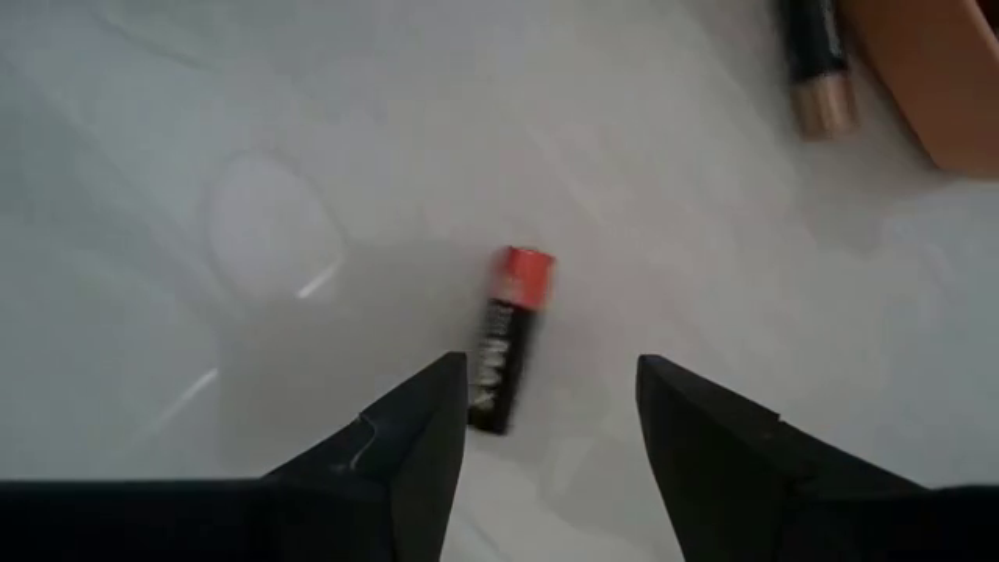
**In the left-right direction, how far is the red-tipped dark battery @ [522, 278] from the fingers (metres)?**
0.005 meters to the left

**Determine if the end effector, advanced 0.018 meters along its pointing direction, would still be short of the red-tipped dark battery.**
Yes

